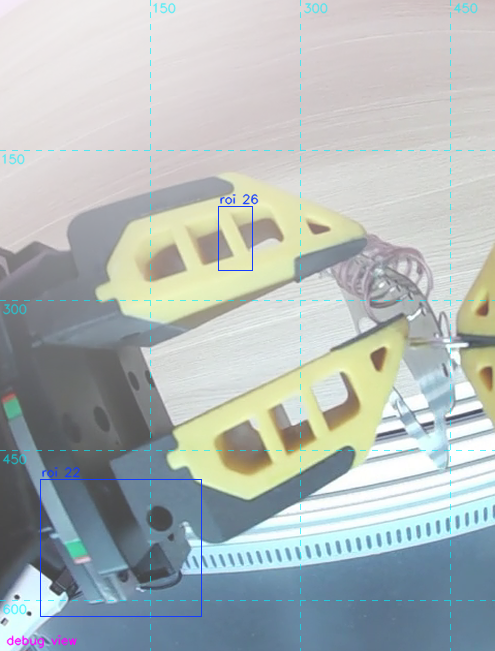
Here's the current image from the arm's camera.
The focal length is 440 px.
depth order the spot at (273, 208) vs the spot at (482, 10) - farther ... spot at (482, 10)
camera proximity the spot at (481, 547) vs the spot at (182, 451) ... spot at (182, 451)
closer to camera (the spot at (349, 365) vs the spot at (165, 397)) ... spot at (349, 365)
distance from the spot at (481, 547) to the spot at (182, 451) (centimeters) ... 44.4
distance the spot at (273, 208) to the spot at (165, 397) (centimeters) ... 35.5
